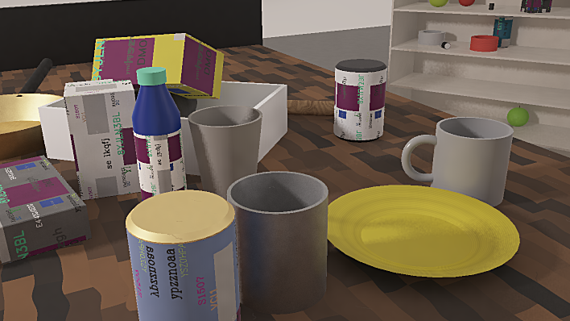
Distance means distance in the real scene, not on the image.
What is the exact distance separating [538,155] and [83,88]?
1.953ft

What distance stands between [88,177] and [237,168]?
181mm

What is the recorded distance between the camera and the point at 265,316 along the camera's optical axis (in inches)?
17.14

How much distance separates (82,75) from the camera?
4.181ft

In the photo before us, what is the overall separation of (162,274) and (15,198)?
0.29 m

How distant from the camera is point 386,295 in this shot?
1.512ft

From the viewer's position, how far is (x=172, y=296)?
350mm

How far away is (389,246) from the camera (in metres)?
0.53

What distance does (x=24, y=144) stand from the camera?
0.77 meters

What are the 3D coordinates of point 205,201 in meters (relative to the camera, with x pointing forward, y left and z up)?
(0.381, 0.056, -0.029)

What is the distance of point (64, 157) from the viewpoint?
2.502ft

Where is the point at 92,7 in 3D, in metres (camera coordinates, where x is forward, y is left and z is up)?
(1.378, 0.490, 0.388)

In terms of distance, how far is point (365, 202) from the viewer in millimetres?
596

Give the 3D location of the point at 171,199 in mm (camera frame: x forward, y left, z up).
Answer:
(384, 80, -28)

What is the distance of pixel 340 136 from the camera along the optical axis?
0.82 m

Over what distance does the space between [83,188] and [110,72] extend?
0.691 feet
